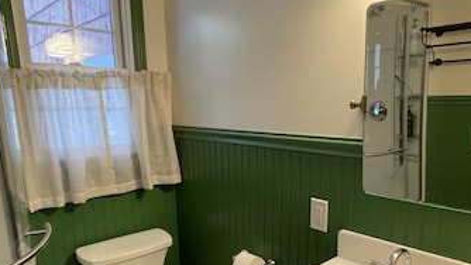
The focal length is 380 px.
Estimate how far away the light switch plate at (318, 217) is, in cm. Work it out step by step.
Edges: (319, 198), (318, 231)
Physical size ≈ 13.1 cm
Size in the image = √((319 - 318)² + (231 - 198)²) = 33 px
Depth = focal length × physical size / size in the image = 380 × 13.1 / 33 = 150.8 cm
